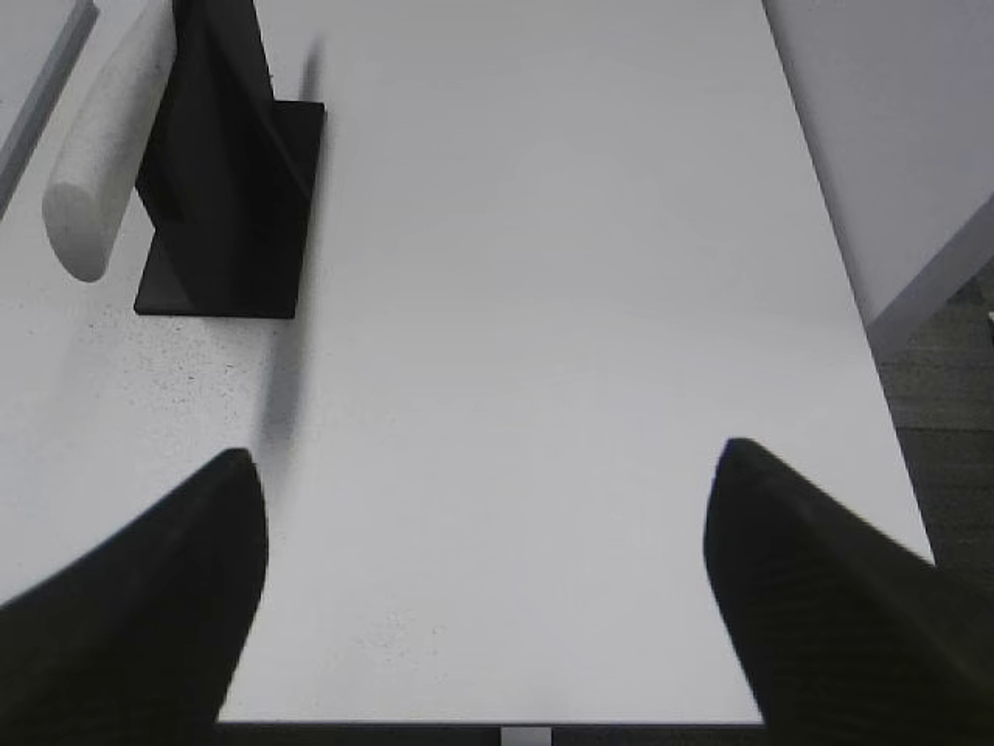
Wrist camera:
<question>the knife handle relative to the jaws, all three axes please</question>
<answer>Left 4.7 inches / up 0.9 inches / forward 5.5 inches</answer>
